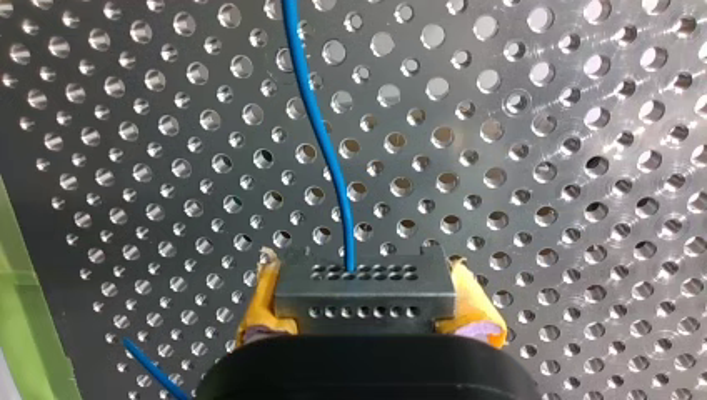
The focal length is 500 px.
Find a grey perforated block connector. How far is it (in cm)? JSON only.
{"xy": [389, 297], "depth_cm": 11.8}
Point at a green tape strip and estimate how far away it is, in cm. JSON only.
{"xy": [35, 357], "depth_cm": 29.4}
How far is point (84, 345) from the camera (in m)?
0.284
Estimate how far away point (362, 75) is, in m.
0.211
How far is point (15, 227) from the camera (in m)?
0.260
